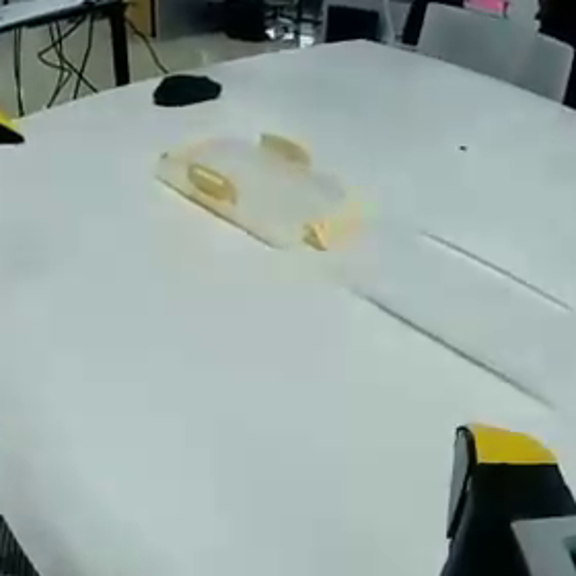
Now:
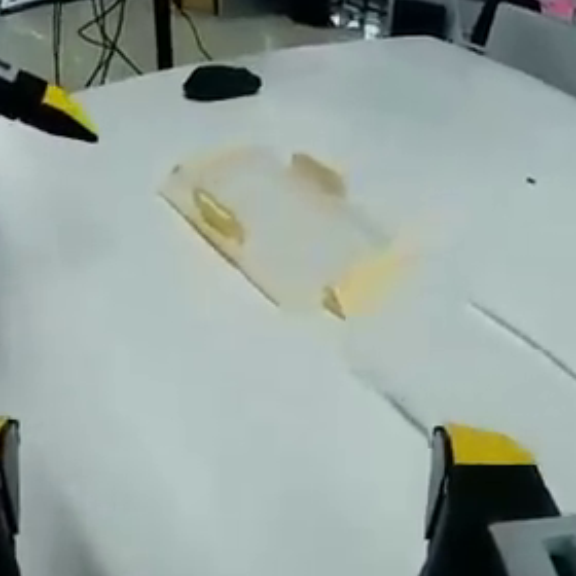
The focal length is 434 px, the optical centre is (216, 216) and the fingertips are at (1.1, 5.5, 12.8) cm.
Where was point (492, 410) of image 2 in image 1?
[461, 313]
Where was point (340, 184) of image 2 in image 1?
[305, 155]
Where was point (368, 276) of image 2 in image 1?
[337, 219]
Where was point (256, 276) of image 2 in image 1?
[248, 225]
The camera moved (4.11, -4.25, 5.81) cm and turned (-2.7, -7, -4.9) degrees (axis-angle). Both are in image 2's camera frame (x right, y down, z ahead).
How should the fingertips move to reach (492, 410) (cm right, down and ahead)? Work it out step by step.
Match in image 1: (461, 313)
Lens distortion: too large to triangulate
Depth ≈ 18.9 cm
Right of the camera ≈ 15.4 cm
Down from the camera ≈ 10.8 cm
From the fingertips = (right, down, depth) − fingertips = (15.4, 10.8, 18.9) − (1.1, 5.5, 12.8) = (14.3, 5.3, 6.1) cm
Is that point where the fingertips would close? no
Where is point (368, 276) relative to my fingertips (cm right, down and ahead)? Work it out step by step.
Match in image 1: (337, 219)
Lens distortion: small
With the camera's turn undone = (337, 219) rotated by (2.7, 7, 4.9) degrees = (397, 211)
Parallax in y = 211 − 276 = -65 px
Pixels from centre = 211 − 216 = -5 px
Depth = (focal length × move down − pixels from centre × move ahead) / parallax = (434 × (-4.25) − (-5) × 5.81) / (-65) = (-1844.5 − (-29.05)) / (-65) = -1815.45 / (-65) = 27.9 cm
Right of the camera ≈ 10.2 cm
Down from the camera ≈ 4.0 cm
From the fingertips = (right, down, depth) − fingertips = (10.2, 4.0, 27.9) − (1.1, 5.5, 12.8) = (9.1, -1.5, 15.1) cm
Is that point where the fingertips would close? no
